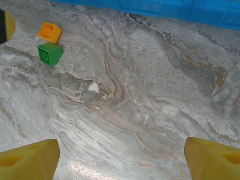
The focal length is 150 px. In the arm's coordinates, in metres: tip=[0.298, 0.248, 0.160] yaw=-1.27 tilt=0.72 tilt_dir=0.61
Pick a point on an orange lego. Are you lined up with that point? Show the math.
Orange lego: at (49, 32)
Spot straight below the gripper: (145, 133)
Error right in the picture ≈ -0.171 m
Error up in the picture ≈ 0.190 m
Picture right, in the arm's axes = (cos(yaw), sin(yaw)) = (cos(-1.27), sin(-1.27)) = (0.296, -0.955)
Picture up, in the arm's axes = (-sin(yaw), cos(yaw)) = (0.955, 0.296)
Move = error right * picture right + error up * picture up = -0.171 * (0.296, -0.955) + 0.190 * (0.955, 0.296) = (0.131, 0.220) m
Target = tip + move = (0.298, 0.248) + (0.131, 0.220) = (0.429, 0.468) m
Length of the move = sqrt(0.131^2 + 0.220^2) = 0.256 m
Lined up (within 0.02 m)? 0.256 >= 0.02, so no
